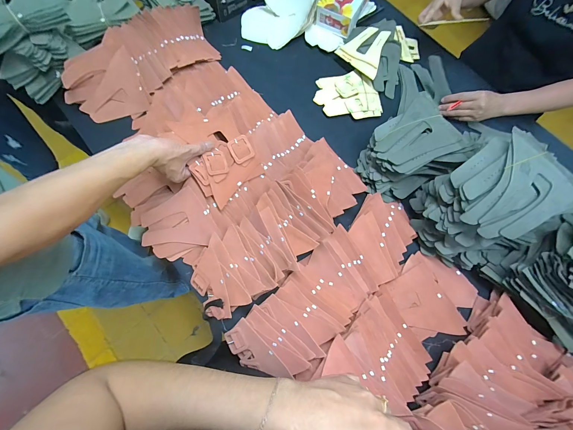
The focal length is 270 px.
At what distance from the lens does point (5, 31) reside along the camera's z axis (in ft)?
1.740

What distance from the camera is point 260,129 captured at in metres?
0.605

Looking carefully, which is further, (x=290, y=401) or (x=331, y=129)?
(x=331, y=129)

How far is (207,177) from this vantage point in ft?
1.808

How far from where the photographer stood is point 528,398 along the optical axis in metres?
0.488

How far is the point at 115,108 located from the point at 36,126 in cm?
45.7

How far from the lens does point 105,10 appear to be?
25.31 inches

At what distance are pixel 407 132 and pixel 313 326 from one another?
451 millimetres

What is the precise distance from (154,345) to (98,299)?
73.5 cm

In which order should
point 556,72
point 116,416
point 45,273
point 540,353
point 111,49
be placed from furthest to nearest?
1. point 556,72
2. point 111,49
3. point 540,353
4. point 45,273
5. point 116,416

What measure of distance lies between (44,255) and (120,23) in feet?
1.870

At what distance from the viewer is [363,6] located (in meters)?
0.769

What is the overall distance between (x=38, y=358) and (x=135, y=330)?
0.445 metres

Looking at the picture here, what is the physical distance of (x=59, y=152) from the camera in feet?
3.279

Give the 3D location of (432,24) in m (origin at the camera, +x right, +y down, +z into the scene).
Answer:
(0.398, -0.519, 0.727)

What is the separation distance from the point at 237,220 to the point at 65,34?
22.85 inches

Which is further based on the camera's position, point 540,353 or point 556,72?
point 556,72

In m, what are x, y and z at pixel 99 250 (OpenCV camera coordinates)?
(-0.406, 0.077, 0.578)

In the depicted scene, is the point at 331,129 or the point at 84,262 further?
the point at 331,129

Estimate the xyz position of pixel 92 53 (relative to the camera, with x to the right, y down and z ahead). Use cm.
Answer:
(-46.5, -38.7, 63.7)

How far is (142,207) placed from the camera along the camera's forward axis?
62.4cm

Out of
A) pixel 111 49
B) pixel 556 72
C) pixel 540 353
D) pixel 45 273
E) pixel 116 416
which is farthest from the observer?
pixel 556 72

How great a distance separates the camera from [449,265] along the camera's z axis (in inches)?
23.78
